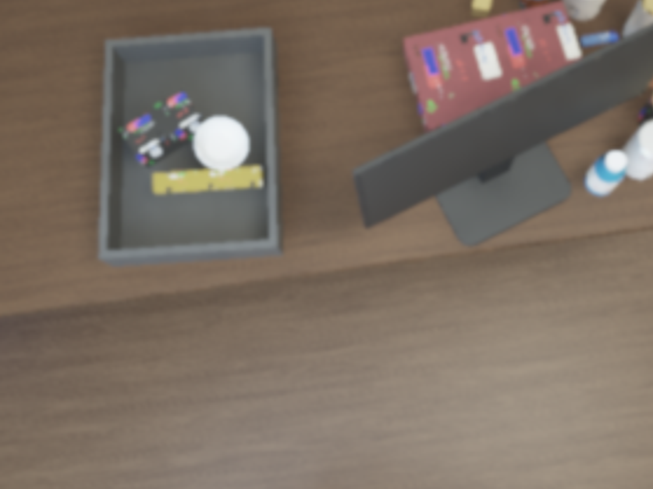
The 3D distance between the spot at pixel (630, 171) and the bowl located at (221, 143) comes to 0.71 m.
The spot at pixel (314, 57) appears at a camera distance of 1.54 m.
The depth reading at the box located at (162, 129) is 1.46 m.
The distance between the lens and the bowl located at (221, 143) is 1.49 m.
